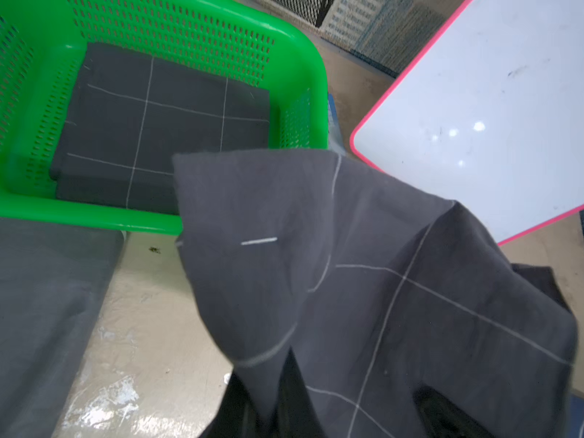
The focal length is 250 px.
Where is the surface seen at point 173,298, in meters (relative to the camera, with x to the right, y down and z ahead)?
(-0.138, 0.085, 0.273)

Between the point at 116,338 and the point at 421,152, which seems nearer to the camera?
the point at 116,338

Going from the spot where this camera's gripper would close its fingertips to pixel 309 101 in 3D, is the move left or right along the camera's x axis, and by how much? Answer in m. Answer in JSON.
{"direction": "right", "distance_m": 0.029}

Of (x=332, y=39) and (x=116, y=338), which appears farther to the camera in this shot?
(x=332, y=39)

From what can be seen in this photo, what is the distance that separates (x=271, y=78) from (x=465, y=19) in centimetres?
21.7

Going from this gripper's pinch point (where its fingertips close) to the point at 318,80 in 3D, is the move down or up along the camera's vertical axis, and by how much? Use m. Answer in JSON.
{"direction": "up", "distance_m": 0.209}

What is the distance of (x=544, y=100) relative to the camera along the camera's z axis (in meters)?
0.266

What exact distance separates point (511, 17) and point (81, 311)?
469mm

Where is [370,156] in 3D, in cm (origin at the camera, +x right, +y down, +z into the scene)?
(10.6, -8.1, 34.7)

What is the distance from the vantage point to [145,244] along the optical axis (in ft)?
0.892

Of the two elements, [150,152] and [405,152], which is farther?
[405,152]

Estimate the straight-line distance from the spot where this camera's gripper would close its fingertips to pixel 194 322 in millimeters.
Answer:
218

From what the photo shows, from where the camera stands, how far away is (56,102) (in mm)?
263

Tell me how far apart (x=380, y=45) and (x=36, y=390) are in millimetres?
660

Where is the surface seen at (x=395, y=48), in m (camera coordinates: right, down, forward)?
(0.196, -0.306, 0.481)

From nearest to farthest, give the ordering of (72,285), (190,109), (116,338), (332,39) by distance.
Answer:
1. (72,285)
2. (116,338)
3. (190,109)
4. (332,39)

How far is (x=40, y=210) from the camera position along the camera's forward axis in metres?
0.168

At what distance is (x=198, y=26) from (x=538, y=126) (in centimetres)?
39.2

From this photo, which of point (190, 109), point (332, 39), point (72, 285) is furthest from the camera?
point (332, 39)

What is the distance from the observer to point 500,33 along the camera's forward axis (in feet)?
0.793

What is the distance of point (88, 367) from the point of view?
231 millimetres

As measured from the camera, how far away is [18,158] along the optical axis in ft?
0.780

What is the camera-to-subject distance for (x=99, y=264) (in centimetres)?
23.0

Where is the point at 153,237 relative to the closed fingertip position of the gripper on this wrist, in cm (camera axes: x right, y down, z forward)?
(-15.6, -2.8, 18.0)

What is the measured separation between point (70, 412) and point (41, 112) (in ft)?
0.993

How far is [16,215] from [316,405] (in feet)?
0.783

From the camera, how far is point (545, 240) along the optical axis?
564mm
